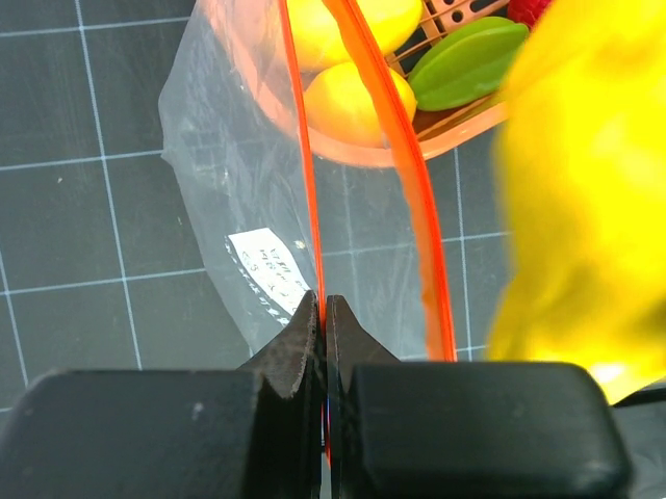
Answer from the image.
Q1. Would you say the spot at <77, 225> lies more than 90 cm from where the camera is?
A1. No.

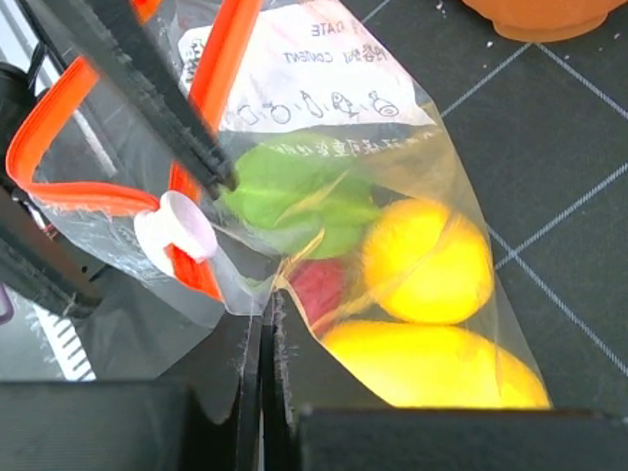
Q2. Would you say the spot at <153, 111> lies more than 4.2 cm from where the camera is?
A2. Yes.

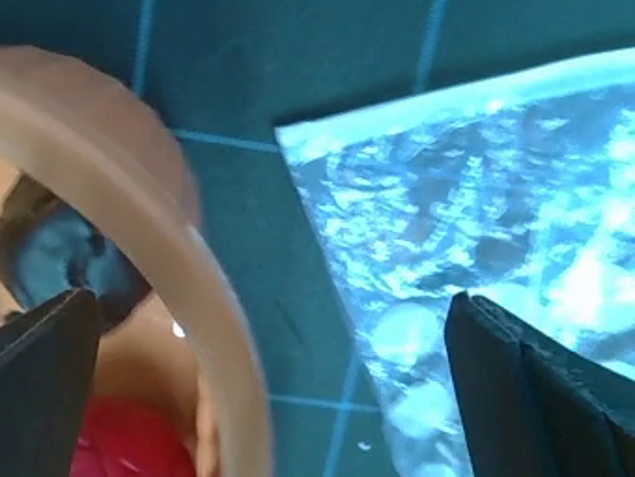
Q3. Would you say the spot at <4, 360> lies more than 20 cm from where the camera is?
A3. No.

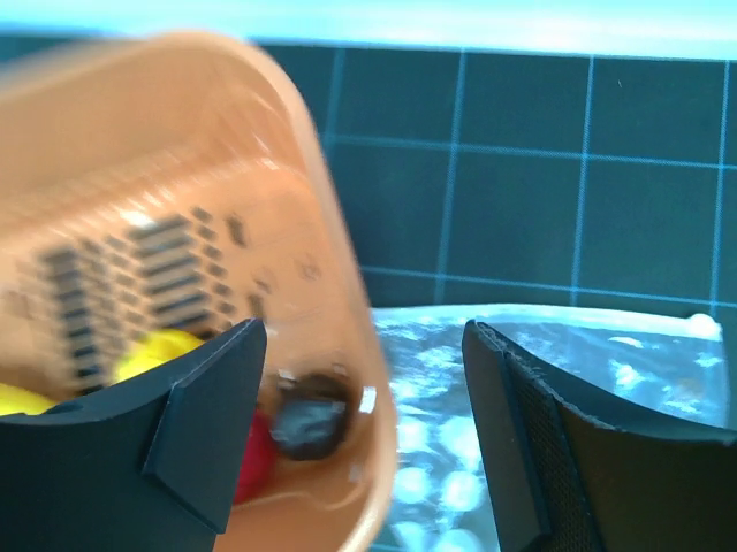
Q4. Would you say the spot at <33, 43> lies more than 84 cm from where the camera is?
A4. No.

